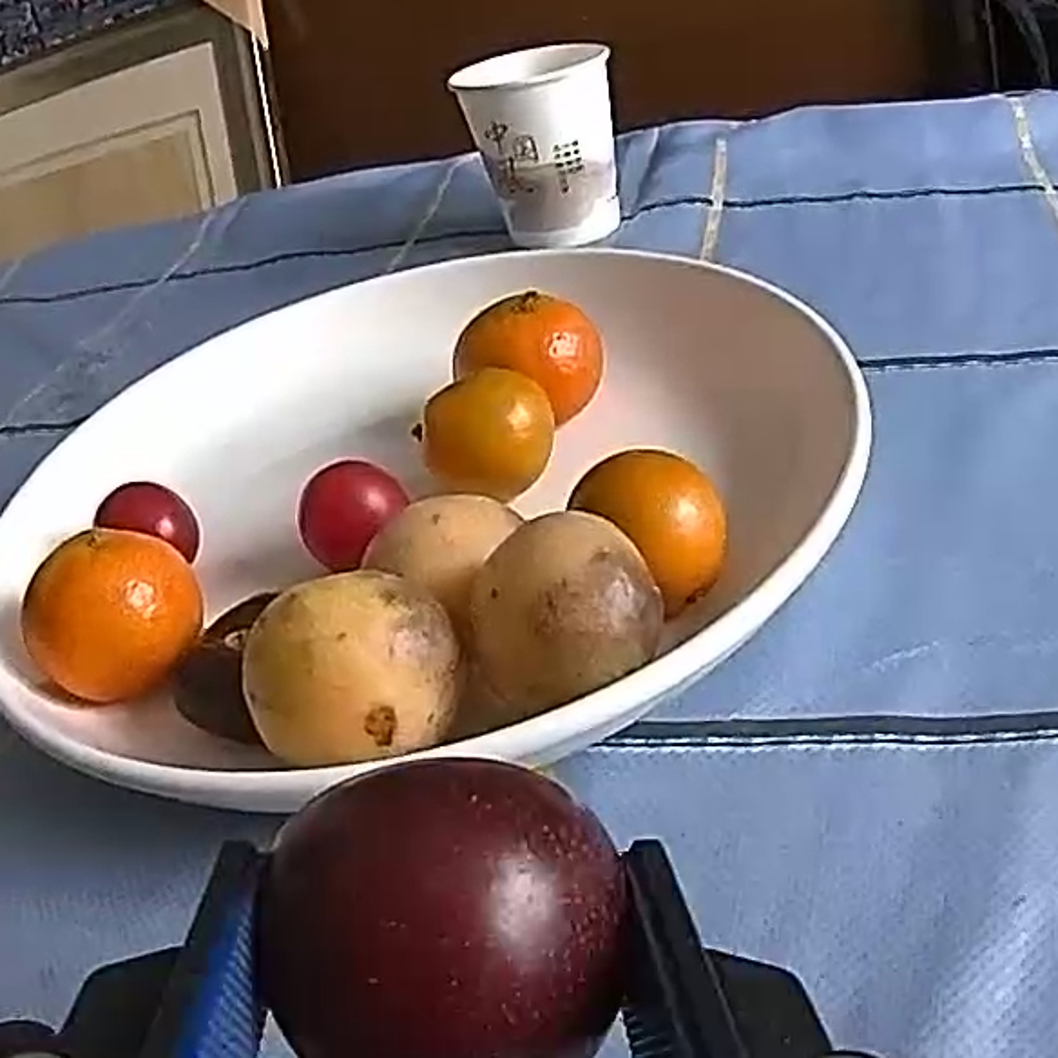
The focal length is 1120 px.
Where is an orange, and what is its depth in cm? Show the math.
Position in the image: (113, 602)
Edge pixels: (53, 681), (168, 543)
Apparent size = sqrt((168 - 53)^2 + (681 - 543)^2) = 180 px
Physical size ≈ 4.6 cm
Depth = focal length * physical size / apparent size = 1120 * 4.6 / 180 = 28.6 cm
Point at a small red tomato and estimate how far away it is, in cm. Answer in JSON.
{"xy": [345, 504], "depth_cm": 29.3}
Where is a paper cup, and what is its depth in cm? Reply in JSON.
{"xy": [535, 111], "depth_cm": 44.7}
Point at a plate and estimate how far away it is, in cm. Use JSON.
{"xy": [727, 372], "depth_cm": 33.1}
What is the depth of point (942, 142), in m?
0.486
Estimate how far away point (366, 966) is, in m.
0.100
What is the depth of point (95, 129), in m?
1.342
